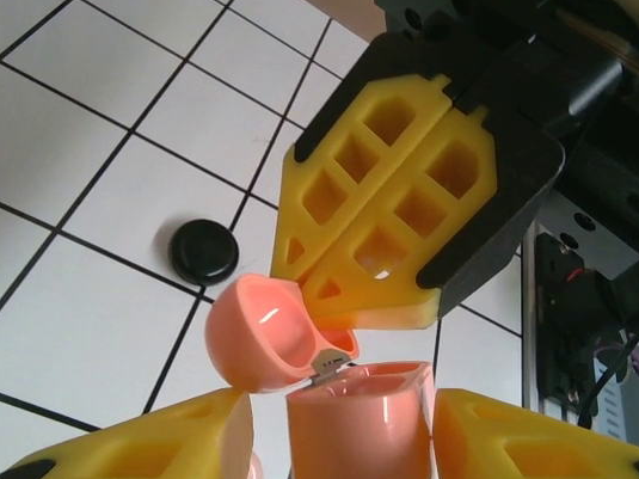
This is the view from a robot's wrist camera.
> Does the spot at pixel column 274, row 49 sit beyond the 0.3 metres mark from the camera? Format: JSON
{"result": true}
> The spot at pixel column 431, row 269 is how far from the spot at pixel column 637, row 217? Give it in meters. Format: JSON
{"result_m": 0.061}
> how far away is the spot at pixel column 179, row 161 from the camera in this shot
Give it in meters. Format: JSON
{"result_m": 0.374}
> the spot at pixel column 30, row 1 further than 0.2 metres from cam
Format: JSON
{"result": true}
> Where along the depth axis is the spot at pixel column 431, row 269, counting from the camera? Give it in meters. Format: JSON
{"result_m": 0.099}
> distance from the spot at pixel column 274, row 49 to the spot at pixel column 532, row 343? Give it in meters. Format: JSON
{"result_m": 0.394}
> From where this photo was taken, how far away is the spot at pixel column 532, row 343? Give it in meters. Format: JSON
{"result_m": 0.457}
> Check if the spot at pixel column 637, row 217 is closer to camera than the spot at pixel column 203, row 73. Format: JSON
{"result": true}
